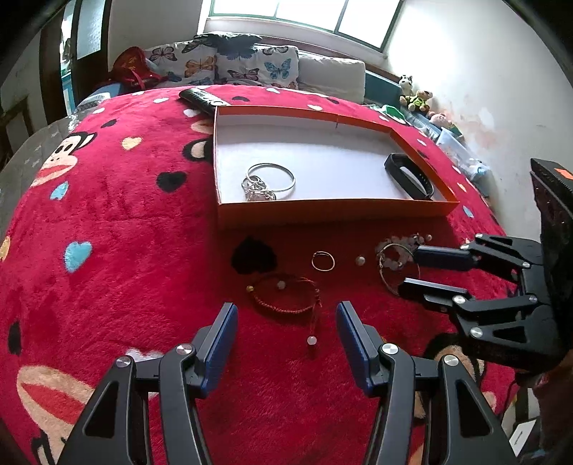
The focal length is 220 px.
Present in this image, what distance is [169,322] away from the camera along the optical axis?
11.7 cm

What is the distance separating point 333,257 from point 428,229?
147 mm

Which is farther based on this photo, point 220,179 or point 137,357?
point 220,179

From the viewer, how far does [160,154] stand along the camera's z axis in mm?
205

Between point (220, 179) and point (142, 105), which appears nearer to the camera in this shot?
point (220, 179)

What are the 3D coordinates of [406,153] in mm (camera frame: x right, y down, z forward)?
(199, -159, 305)

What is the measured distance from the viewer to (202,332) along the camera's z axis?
9.0cm

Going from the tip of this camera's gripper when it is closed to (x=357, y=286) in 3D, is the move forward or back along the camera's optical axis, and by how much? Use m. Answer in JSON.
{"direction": "forward", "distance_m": 0.029}

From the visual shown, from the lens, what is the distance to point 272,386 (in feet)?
0.359

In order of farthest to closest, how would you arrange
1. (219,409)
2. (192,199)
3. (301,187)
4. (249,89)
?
1. (249,89)
2. (301,187)
3. (192,199)
4. (219,409)

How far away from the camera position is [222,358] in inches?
3.38

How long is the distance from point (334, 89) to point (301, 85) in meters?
0.262

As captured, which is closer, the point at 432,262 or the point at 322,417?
the point at 322,417

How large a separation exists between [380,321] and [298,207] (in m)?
0.105

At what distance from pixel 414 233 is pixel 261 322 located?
0.185 meters

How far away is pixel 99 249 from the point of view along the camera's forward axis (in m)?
0.128

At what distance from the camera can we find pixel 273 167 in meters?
0.220

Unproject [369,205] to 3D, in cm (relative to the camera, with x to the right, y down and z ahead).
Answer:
(7.3, -3.8, 18.4)

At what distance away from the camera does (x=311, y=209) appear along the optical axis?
168mm

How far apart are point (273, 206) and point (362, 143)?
238 mm

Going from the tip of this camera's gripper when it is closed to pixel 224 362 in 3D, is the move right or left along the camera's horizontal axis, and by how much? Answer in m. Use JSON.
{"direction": "left", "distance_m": 0.028}

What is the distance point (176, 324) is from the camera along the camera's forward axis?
0.386 ft

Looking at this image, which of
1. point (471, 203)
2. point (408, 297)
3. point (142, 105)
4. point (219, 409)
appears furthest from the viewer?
point (471, 203)

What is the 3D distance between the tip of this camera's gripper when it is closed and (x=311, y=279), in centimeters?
3.3

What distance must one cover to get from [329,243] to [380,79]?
2131 mm

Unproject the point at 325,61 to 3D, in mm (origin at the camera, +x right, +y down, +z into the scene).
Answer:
(293, -1430, 1206)

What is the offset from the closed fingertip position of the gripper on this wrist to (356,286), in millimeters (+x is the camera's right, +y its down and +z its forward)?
(53, -6, 29)
